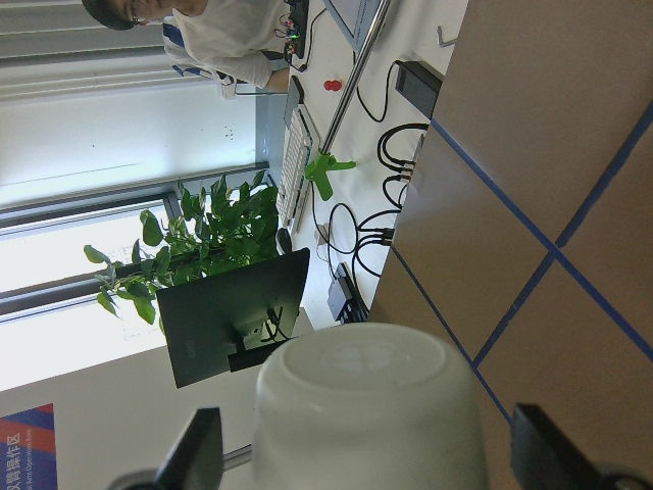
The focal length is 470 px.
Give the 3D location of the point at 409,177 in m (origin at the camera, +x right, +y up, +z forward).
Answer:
(0.126, 0.106, 0.769)

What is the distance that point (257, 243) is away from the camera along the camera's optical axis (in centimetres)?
289.3

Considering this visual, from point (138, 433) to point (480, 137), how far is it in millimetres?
2288

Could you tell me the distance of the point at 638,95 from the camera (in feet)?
1.210

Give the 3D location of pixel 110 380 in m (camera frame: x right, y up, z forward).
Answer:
(-1.147, -0.715, 2.439)

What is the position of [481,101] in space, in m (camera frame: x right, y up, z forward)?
(0.167, 0.157, 0.528)

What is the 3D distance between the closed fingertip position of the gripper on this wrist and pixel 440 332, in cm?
58.4

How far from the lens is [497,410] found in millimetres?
631

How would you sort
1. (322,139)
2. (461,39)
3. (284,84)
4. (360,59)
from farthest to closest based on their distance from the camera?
(284,84), (322,139), (360,59), (461,39)

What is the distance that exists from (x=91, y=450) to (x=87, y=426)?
0.425 ft

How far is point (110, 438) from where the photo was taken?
7.320ft

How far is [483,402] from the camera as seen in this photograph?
657mm

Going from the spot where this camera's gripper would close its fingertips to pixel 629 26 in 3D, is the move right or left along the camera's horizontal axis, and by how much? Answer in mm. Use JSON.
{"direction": "right", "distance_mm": 219}

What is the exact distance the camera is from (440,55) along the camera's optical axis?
2.228ft

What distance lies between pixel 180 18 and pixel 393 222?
0.936 m

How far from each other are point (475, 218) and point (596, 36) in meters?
0.243

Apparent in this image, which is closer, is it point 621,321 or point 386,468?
point 386,468

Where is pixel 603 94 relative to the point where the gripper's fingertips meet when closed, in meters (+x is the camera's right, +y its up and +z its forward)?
(0.217, 0.184, 0.235)

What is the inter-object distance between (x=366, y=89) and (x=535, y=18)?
47.3 cm

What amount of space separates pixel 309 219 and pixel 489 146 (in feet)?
2.786

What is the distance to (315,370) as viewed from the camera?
4.98 inches

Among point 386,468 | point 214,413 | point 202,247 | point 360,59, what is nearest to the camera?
point 386,468

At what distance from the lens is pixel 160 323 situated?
960 millimetres

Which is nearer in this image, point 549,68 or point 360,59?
point 549,68

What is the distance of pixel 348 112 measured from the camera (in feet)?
3.228

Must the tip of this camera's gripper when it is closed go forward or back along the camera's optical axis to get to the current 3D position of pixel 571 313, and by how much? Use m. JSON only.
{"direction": "forward", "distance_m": 0.319}

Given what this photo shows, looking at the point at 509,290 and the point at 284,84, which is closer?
the point at 509,290
